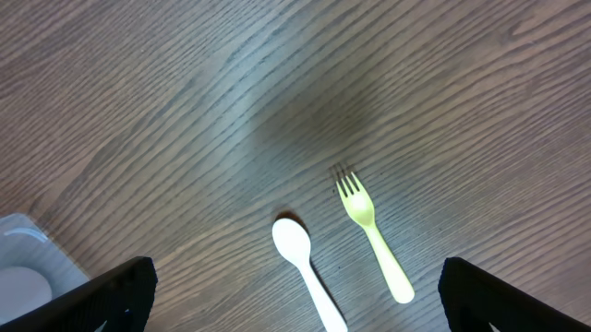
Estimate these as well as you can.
Query: Need to know: does aligning with the fork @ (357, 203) require a leftward move of the jaws? Yes or no?
Result: no
